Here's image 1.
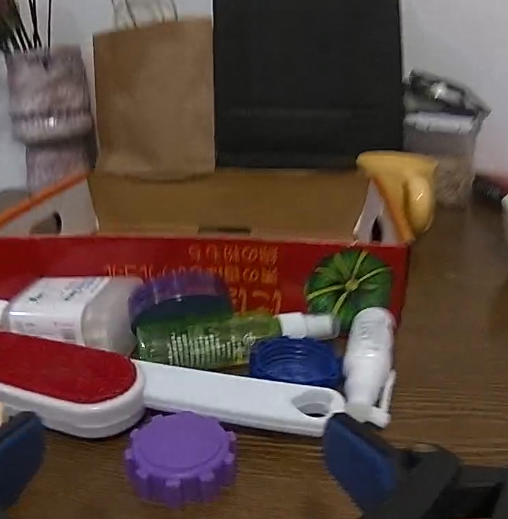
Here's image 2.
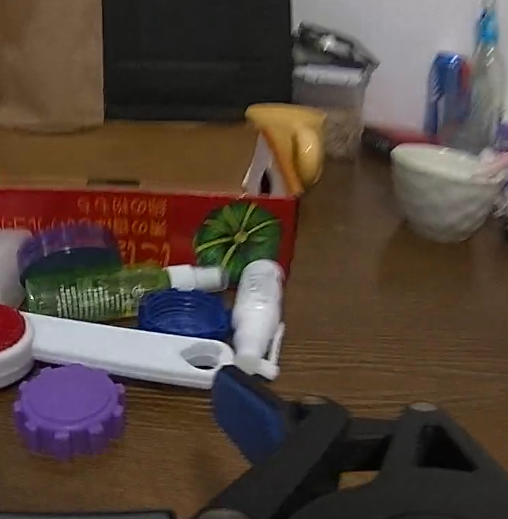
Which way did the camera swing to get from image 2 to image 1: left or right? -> left
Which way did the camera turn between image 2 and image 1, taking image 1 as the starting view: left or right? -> right
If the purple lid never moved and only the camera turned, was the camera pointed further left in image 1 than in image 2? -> yes
